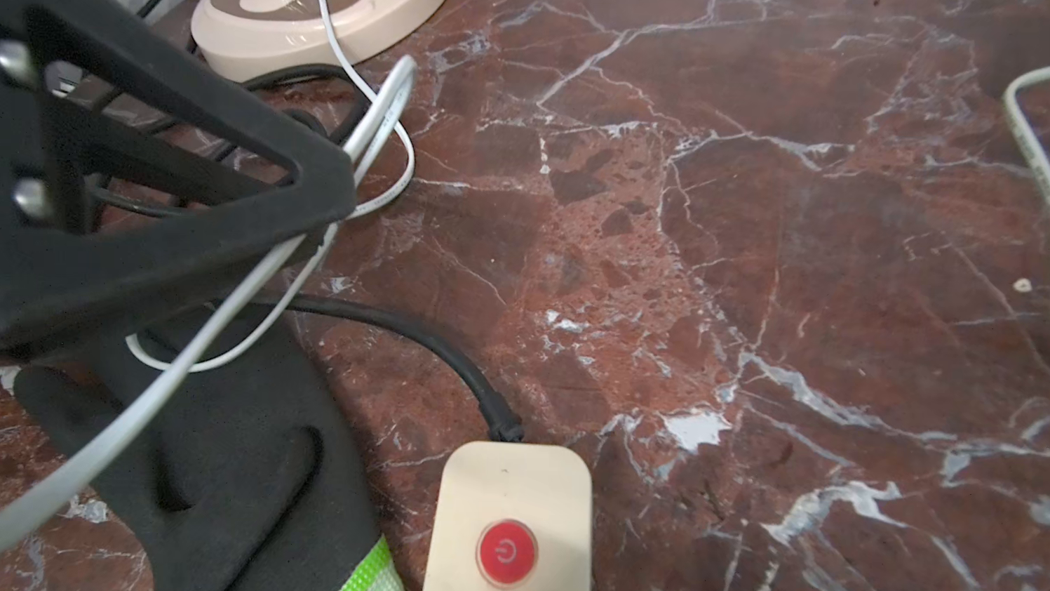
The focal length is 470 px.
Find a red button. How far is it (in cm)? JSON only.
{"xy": [506, 549], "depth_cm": 13.3}
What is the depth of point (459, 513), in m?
0.140
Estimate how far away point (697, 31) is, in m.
0.285
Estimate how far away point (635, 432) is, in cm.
17.3
